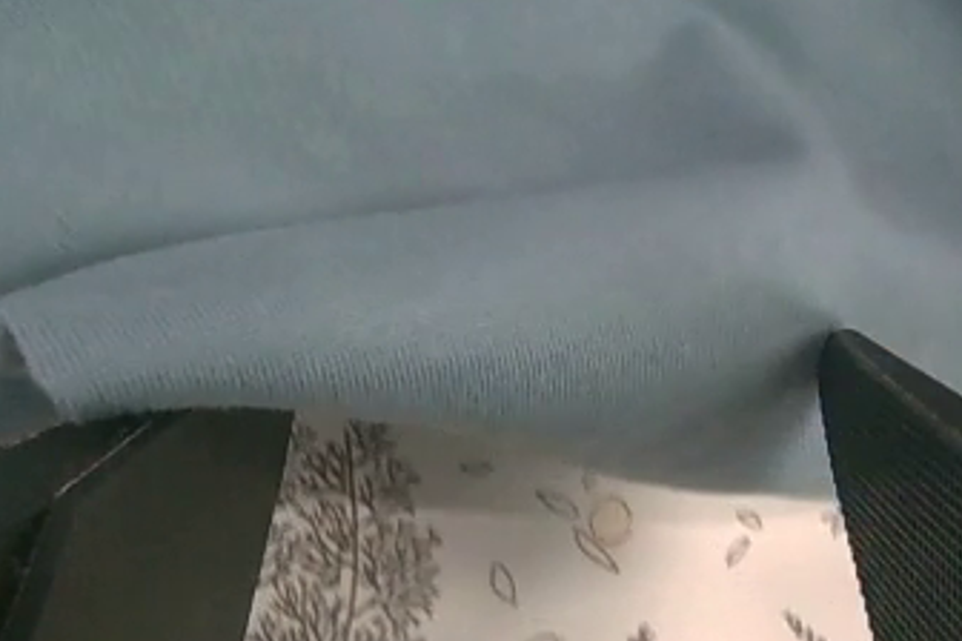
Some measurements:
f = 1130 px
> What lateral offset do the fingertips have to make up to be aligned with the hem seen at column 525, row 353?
left by 2 millimeters
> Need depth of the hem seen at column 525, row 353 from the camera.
128 millimeters
